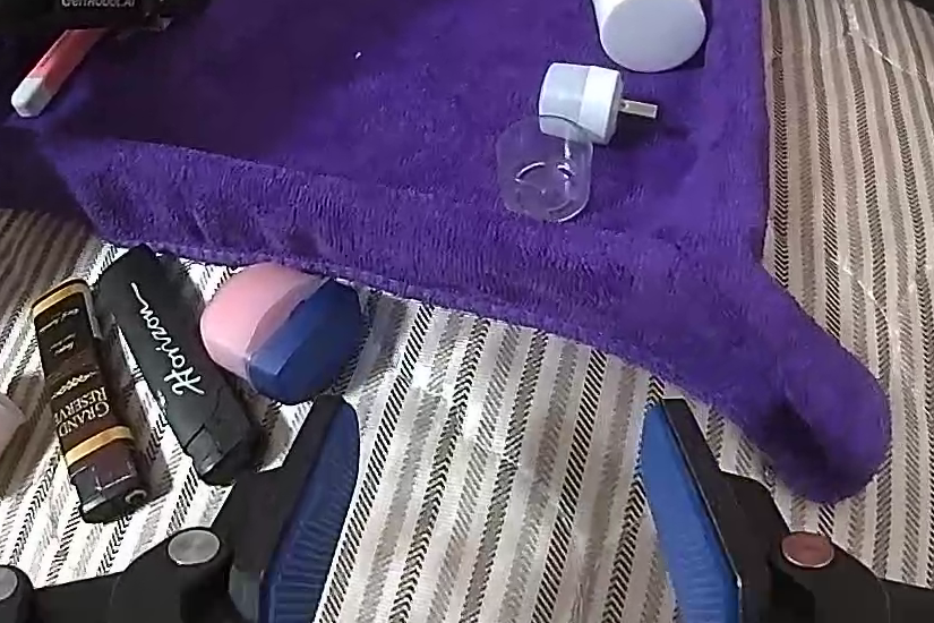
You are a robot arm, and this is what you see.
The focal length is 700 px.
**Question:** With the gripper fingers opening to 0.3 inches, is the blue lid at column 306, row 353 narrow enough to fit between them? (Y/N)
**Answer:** N

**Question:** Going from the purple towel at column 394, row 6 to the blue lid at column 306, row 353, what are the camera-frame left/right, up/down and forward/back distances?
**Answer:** 0.2 inches left; 4.7 inches down; 3.9 inches back

